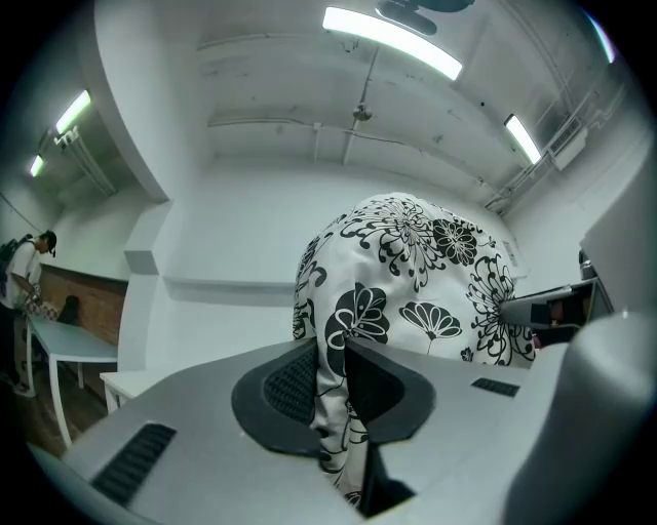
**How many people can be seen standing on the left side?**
One person

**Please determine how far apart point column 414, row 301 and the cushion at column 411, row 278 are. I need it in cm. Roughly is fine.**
Just about 2 cm.

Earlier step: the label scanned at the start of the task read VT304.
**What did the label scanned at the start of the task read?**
VT304

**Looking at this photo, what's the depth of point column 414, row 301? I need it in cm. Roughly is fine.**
13 cm or so.

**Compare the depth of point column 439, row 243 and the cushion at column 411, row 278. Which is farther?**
I think point column 439, row 243.

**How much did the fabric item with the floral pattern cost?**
The photo can't show what it cost, so I can't tell.

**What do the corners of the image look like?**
The corners are dark, as in a round fisheye view.

